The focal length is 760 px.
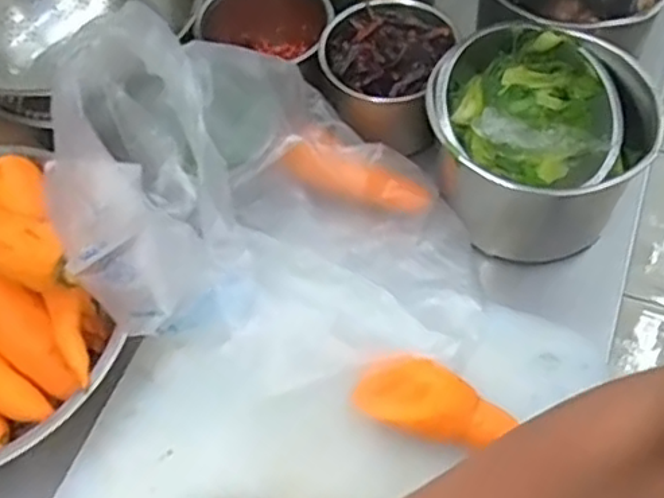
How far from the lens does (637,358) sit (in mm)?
1466

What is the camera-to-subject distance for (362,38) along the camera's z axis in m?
0.675

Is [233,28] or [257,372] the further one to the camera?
[233,28]

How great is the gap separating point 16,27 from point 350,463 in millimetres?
503

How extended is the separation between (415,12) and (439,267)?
240 millimetres

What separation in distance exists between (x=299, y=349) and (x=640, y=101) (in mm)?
337

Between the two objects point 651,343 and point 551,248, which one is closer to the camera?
point 551,248

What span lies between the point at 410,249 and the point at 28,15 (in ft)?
1.426

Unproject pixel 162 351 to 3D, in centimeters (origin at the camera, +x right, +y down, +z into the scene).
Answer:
(-12.8, 7.8, 58.1)

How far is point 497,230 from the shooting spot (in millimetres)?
635

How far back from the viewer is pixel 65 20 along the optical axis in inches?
29.70

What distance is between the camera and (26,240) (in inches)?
20.74

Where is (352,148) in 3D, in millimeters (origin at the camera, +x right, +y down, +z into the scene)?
(17, -84, 640)

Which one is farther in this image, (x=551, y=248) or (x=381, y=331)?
(x=551, y=248)

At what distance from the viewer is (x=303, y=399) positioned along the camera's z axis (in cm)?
52.8

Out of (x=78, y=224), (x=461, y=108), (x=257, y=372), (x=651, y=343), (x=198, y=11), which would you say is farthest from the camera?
(x=651, y=343)

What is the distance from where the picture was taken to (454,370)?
1.802 feet

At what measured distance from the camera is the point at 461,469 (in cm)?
43.7

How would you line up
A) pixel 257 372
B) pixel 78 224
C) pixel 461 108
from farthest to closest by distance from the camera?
pixel 461 108 → pixel 257 372 → pixel 78 224

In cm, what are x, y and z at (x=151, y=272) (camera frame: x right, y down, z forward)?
(-11.7, 1.5, 50.0)

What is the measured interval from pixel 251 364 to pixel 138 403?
97mm

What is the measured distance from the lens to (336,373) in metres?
0.521

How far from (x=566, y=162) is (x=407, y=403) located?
0.238 meters
